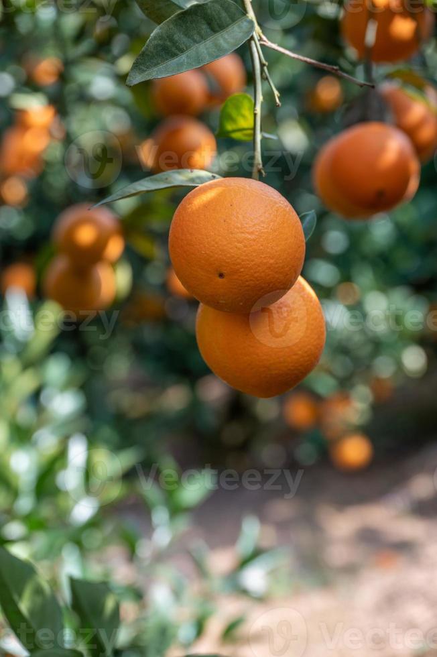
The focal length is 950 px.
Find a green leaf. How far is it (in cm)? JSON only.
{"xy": [162, 184], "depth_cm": 51.9}
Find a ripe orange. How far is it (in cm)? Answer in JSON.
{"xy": [236, 243], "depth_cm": 51.1}
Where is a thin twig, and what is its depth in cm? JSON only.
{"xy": [256, 110], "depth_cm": 53.0}
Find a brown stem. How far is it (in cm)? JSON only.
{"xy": [314, 63], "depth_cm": 54.1}
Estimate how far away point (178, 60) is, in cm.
51.9
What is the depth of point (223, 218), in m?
0.508
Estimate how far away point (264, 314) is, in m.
0.550
